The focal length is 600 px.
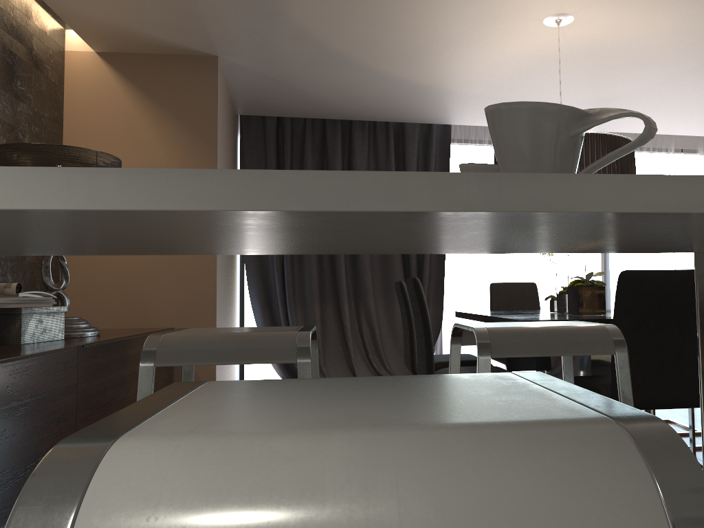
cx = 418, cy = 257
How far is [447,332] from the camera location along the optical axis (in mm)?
6099

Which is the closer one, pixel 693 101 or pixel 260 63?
pixel 260 63

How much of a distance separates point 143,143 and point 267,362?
3.24m

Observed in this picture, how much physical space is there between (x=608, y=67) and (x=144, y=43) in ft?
10.4

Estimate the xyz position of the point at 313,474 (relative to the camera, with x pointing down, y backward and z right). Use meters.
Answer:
(0.11, -0.30, -0.05)

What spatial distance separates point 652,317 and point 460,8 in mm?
2068

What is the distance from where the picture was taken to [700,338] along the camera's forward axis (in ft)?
4.24

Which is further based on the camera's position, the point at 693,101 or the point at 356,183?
the point at 693,101

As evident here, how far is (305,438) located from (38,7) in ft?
14.0

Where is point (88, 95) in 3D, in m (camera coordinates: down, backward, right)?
(-1.06, -3.95, -2.15)

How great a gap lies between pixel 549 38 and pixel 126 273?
311cm

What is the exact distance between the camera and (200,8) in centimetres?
340

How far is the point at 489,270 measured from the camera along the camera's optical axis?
6276 mm

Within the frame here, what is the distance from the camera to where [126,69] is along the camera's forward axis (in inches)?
157

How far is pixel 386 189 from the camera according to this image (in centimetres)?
61

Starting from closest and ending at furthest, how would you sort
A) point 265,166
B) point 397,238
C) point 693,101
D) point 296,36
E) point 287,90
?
point 397,238 → point 296,36 → point 287,90 → point 693,101 → point 265,166

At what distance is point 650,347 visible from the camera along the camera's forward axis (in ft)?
7.96

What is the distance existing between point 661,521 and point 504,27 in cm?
374

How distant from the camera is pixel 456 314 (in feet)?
13.7

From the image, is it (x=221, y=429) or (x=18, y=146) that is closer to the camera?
(x=221, y=429)

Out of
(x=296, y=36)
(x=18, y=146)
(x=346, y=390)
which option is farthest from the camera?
(x=296, y=36)

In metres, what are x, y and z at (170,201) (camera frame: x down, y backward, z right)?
(-0.05, -0.58, -0.24)

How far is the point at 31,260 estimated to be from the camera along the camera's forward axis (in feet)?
11.5
